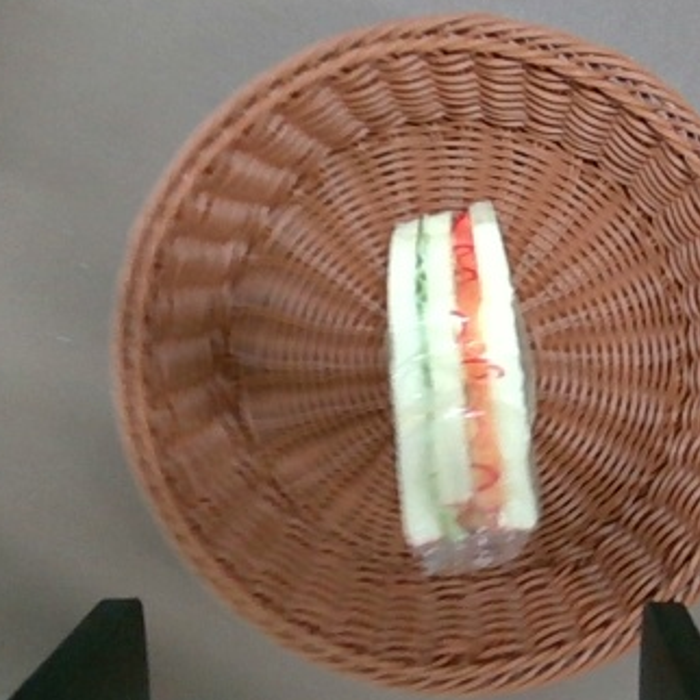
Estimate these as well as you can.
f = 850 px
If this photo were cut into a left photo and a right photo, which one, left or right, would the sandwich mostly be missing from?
Left
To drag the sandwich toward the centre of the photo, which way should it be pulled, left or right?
Left
